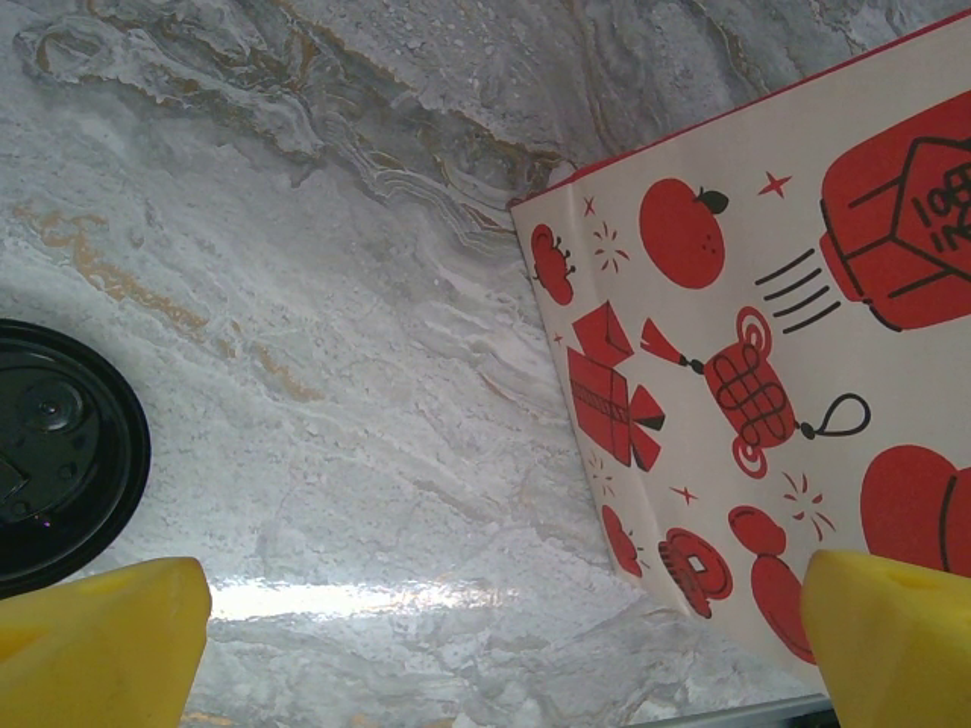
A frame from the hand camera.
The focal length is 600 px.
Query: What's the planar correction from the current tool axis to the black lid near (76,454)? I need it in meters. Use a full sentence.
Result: It's 0.15 meters left and 0.05 meters down in the gripper's frame.
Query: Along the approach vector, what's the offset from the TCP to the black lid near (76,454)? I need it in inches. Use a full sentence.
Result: Along where the gripper points, the separation between its tips and the black lid near (76,454) is 4 inches.
